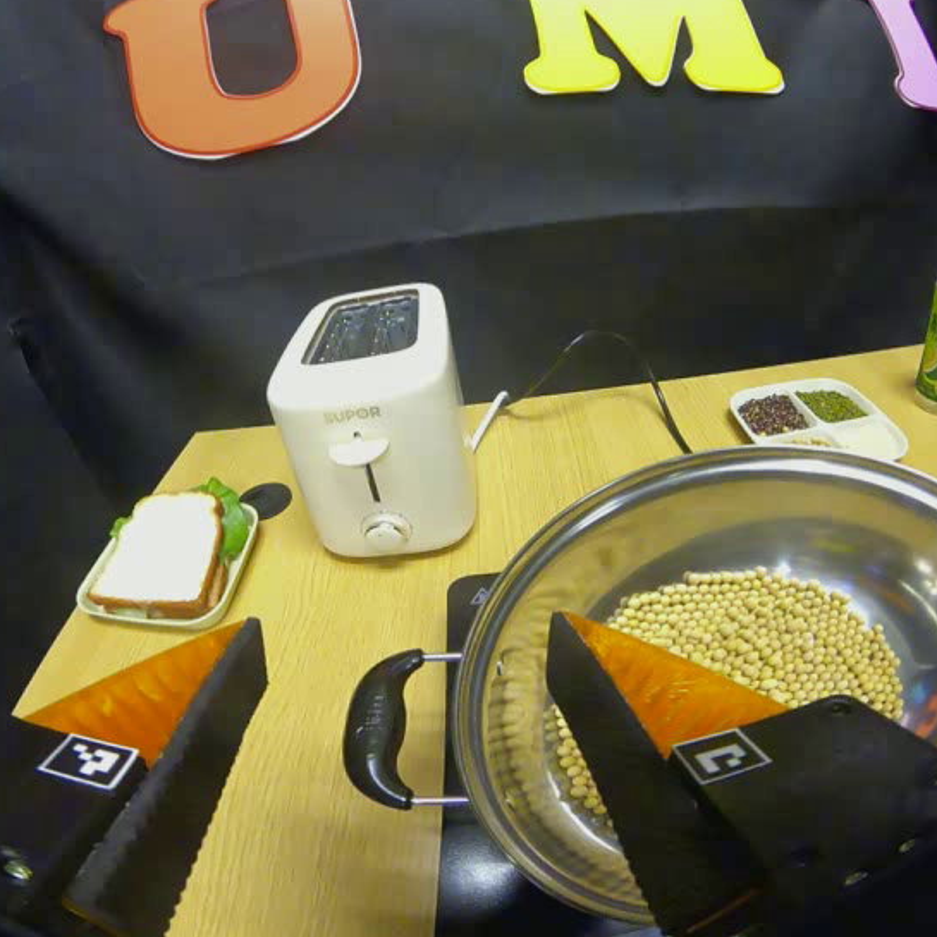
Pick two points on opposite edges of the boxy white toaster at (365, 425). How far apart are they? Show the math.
True size: about 11.3 cm
Edges: (282, 440), (460, 409)
Size in pixels = sqrt((460 - 282)^2 + (440 - 409)^2) = 181 px
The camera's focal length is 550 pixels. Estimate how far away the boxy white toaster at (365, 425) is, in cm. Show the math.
Distance from the camera = focal length * true size / size in pixels = 550 * 11.3 / 181 = 34.3 cm
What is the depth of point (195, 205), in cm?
54.1
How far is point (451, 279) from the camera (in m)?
0.580
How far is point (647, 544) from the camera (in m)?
0.243
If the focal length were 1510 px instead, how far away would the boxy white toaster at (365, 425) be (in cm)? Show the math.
Distance from the camera = focal length * true size / size in pixels = 1510 * 11.3 / 181 = 94.3 cm
